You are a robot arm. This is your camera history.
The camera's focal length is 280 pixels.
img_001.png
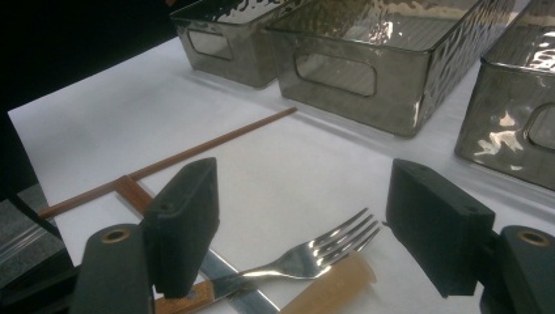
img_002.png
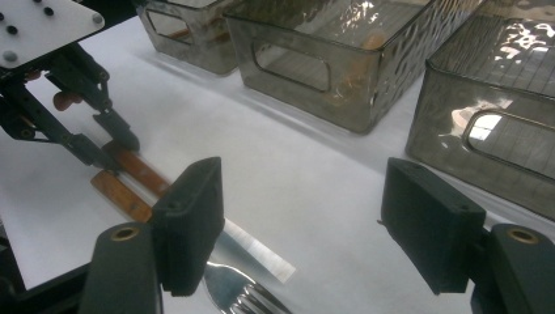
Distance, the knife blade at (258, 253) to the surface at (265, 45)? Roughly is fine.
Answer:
0.17m
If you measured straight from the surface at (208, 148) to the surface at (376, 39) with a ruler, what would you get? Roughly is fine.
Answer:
0.21m
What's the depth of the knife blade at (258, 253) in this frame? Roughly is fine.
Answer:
0.18m
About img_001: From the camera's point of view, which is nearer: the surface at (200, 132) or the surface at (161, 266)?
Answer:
The surface at (161, 266)
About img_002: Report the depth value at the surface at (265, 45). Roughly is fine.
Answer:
0.25m
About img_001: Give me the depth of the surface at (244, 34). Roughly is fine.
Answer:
0.29m
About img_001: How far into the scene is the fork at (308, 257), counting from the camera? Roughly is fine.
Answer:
0.18m
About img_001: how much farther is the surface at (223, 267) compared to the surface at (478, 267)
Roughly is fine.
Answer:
0.12m
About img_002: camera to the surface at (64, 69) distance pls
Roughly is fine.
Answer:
0.21m
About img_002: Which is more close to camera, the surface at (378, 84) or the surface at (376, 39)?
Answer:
The surface at (378, 84)
